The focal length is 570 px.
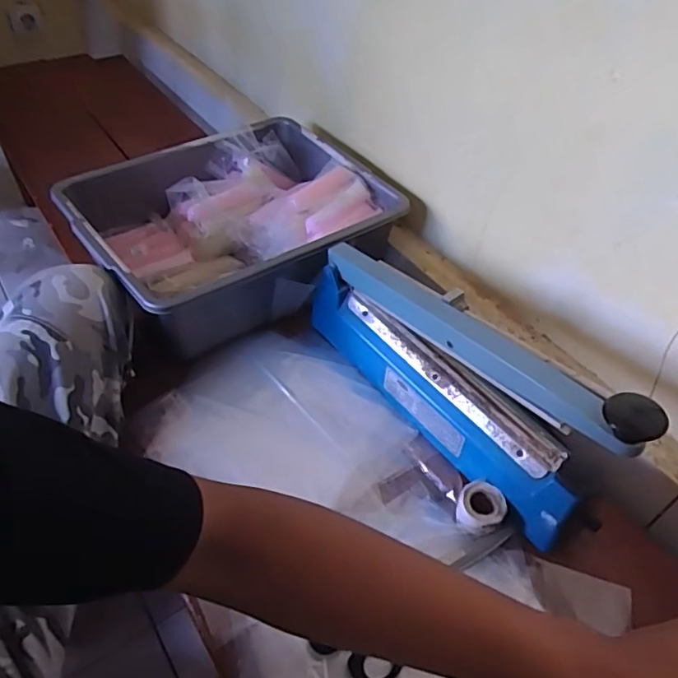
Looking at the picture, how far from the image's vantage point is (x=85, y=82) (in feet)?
4.09

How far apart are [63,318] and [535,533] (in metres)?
0.53

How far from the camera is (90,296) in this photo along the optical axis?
606 millimetres

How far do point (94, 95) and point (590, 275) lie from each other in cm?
110.2

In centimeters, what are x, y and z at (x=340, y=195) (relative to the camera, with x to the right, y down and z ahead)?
(0.2, -19.7, 78.1)

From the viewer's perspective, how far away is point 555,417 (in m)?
0.50

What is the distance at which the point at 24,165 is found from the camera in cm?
121.8

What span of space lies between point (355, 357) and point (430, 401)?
0.13 m

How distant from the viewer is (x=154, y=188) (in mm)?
827

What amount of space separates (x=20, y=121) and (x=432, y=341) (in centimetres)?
110.2

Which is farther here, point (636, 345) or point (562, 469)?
point (636, 345)

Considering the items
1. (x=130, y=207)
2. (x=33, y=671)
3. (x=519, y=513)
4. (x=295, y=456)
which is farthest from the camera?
(x=130, y=207)

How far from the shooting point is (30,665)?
48.7cm

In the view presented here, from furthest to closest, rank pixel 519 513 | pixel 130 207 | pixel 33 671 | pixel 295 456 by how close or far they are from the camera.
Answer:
pixel 130 207 > pixel 295 456 > pixel 519 513 > pixel 33 671

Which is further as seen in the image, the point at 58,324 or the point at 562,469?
the point at 58,324

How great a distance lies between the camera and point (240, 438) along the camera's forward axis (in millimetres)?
644

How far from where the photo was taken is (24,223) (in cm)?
136.9

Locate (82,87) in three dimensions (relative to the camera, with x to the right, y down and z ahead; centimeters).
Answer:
(-55.7, -54.6, 123.7)

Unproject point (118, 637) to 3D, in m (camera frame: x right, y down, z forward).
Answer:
(-0.299, 0.404, 0.771)

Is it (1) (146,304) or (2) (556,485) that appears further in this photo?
(1) (146,304)

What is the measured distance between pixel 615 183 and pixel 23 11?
1.59 metres

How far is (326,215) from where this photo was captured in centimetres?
77.3

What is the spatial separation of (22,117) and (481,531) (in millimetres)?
1248
